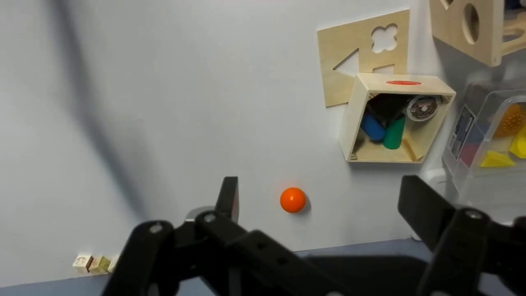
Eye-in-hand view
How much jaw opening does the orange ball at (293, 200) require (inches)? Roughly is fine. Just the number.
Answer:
2
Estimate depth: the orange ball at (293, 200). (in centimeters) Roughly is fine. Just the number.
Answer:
58
